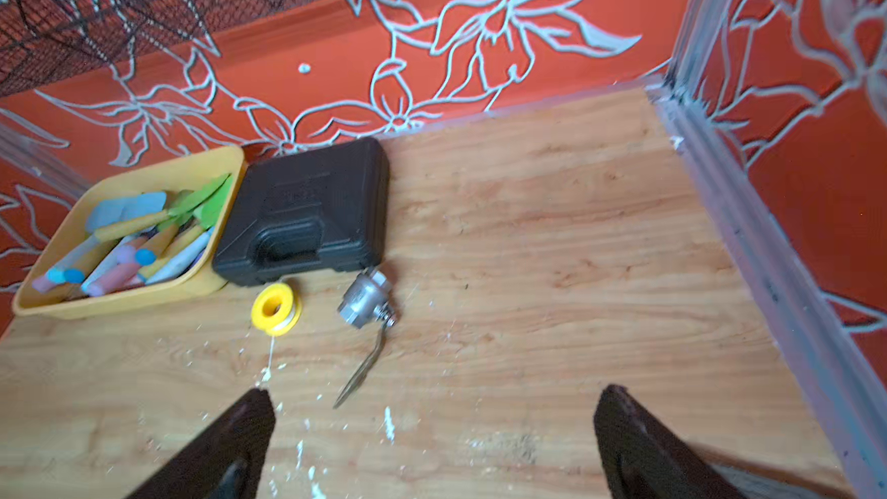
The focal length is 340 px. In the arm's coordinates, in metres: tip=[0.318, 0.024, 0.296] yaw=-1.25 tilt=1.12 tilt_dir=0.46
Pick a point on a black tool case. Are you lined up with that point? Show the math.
Black tool case: at (308, 213)
Going straight down, the gripper lands at: (521, 461)
Error right in the image ≈ -0.242 m
Error up in the image ≈ 0.257 m
Image right, in the arm's axes = (cos(yaw), sin(yaw)) = (cos(-1.25), sin(-1.25)) = (0.315, -0.949)
Image up, in the arm's axes = (-sin(yaw), cos(yaw)) = (0.949, 0.315)
Move = error right × image right + error up × image up = -0.242 × (0.315, -0.949) + 0.257 × (0.949, 0.315) = (0.168, 0.311) m
Goal = tip + move = (0.318, 0.024) + (0.168, 0.311) = (0.486, 0.335) m
Length of the move = √(0.168² + 0.311²) = 0.353 m
Lined up (within 0.02 m)? 0.353 ≥ 0.02, so no
